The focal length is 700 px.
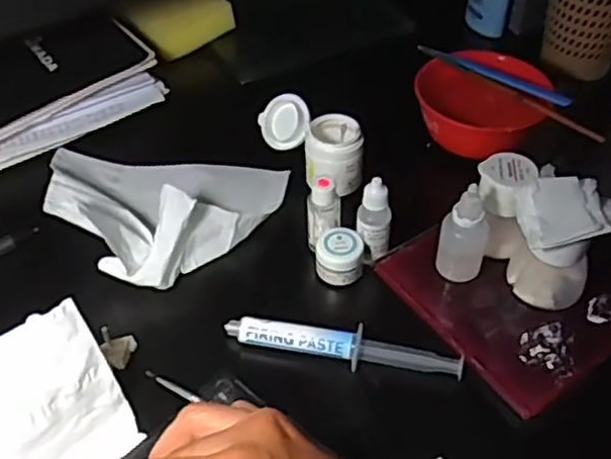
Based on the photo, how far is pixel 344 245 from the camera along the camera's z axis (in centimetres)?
47.3

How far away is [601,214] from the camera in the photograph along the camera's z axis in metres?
0.415

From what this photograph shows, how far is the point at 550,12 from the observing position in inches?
25.10

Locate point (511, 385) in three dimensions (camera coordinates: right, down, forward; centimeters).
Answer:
(12.4, 9.4, 41.5)

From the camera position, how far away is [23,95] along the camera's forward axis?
1.923ft

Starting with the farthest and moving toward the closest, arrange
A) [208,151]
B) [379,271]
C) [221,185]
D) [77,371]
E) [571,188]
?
[208,151] → [221,185] → [379,271] → [571,188] → [77,371]

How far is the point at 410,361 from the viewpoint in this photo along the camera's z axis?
1.401 feet

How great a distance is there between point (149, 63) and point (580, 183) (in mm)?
370

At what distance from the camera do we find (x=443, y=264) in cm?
47.2

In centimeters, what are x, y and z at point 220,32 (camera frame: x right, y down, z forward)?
(-8.2, -19.1, 68.0)

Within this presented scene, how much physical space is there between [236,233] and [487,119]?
0.742 feet

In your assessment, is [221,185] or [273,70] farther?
[273,70]

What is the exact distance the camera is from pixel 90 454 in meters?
0.390

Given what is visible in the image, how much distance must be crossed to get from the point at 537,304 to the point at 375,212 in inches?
4.84

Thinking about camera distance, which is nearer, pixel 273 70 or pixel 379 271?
pixel 379 271

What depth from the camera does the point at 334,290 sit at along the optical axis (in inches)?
19.52

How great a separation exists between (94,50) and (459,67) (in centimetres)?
31.4

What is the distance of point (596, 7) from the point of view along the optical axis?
599mm

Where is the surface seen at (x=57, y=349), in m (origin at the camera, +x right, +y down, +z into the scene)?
(-0.130, 0.063, 0.370)

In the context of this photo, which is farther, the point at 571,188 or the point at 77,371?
the point at 571,188

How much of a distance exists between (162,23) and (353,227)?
0.329 m

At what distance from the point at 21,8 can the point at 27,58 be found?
0.057 meters

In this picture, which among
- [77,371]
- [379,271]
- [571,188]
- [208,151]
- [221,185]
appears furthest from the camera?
[208,151]
